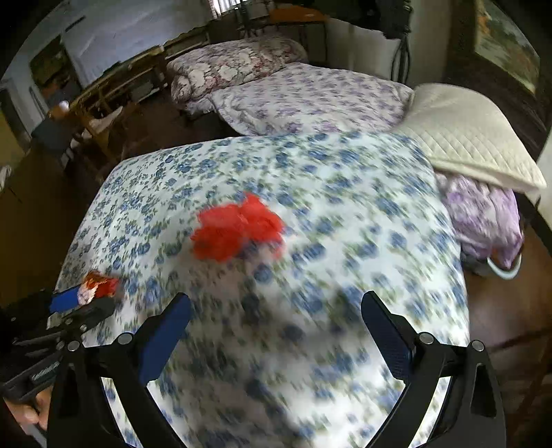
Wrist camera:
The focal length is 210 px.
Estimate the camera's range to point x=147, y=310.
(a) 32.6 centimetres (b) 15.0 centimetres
b
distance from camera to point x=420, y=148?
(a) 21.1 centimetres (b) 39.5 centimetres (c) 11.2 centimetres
a
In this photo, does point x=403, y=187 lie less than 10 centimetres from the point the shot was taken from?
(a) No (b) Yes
a
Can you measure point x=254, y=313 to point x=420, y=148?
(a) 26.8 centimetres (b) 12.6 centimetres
a
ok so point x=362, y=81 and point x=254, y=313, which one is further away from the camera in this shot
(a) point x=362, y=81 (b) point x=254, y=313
a
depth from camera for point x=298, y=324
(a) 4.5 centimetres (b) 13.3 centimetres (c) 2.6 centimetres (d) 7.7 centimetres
b
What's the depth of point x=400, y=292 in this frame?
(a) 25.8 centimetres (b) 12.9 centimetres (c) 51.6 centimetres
b
